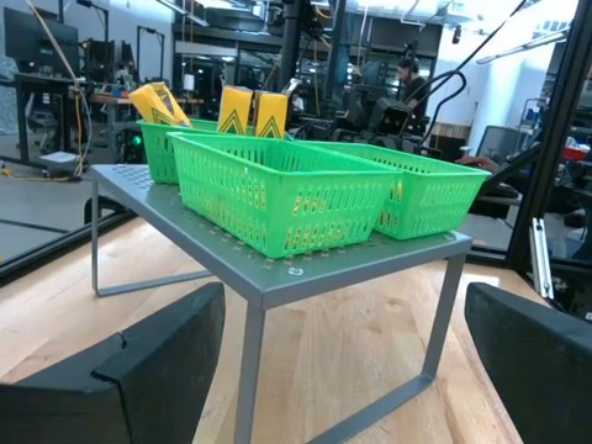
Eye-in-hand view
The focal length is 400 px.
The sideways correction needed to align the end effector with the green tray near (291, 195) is 21 mm left.
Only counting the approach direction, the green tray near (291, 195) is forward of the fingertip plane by 120 mm.
